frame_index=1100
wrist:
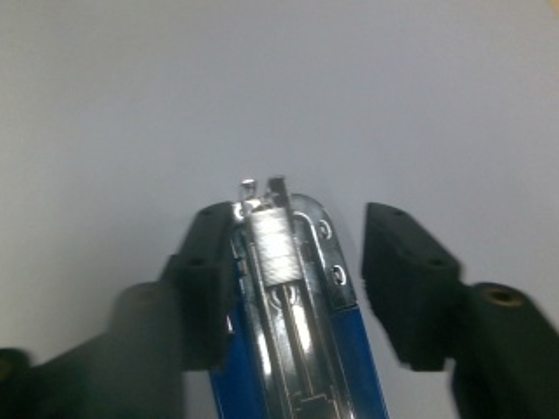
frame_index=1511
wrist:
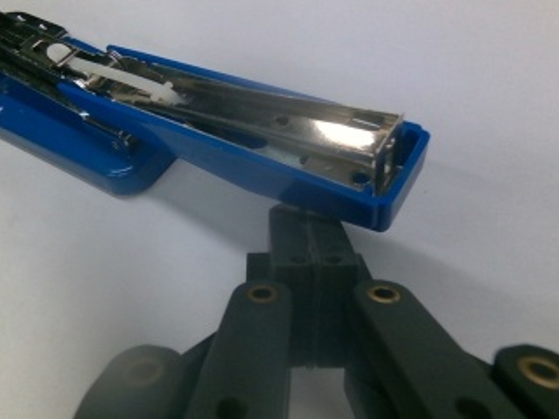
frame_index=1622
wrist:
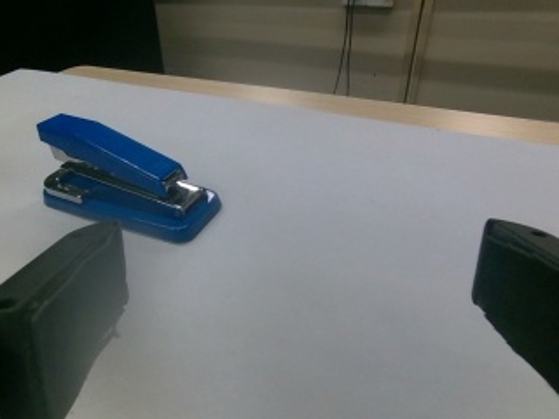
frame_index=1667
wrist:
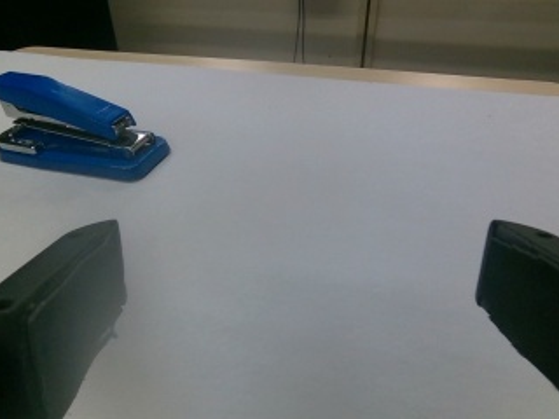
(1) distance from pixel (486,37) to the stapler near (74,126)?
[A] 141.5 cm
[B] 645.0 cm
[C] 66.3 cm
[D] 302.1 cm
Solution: [A]
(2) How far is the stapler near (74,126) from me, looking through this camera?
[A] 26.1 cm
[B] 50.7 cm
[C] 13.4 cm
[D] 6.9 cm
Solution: [A]
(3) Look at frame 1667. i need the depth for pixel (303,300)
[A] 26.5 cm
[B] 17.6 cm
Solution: [B]
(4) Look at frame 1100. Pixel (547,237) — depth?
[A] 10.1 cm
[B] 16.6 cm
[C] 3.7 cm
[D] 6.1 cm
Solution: [B]
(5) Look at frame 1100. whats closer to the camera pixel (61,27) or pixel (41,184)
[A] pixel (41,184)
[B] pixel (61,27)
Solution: [A]
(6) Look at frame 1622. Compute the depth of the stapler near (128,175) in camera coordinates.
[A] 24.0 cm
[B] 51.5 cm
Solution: [A]
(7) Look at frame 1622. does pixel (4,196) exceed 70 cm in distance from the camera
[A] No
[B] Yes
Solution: [A]
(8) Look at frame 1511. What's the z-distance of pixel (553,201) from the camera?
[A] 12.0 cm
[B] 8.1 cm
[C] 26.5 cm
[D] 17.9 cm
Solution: [A]
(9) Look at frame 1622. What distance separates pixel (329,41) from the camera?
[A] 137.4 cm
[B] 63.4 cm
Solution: [A]
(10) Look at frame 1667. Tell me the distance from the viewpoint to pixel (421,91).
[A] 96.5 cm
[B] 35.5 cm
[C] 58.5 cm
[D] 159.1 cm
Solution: [B]
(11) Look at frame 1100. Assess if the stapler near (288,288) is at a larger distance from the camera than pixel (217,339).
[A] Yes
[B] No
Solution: [A]
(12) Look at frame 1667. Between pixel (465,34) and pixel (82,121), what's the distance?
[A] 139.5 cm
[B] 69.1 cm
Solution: [A]
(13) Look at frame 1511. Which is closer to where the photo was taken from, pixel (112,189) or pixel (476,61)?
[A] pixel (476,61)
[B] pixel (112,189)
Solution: [B]
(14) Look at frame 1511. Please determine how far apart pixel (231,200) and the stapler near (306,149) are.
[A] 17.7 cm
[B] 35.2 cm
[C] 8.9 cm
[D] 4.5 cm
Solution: [D]
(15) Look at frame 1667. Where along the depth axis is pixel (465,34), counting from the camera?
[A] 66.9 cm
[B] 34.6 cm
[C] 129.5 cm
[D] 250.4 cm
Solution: [C]
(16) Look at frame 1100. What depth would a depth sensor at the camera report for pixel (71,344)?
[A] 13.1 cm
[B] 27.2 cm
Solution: [A]
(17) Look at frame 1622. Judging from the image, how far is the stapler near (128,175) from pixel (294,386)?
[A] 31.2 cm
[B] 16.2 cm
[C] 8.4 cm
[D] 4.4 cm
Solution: [B]
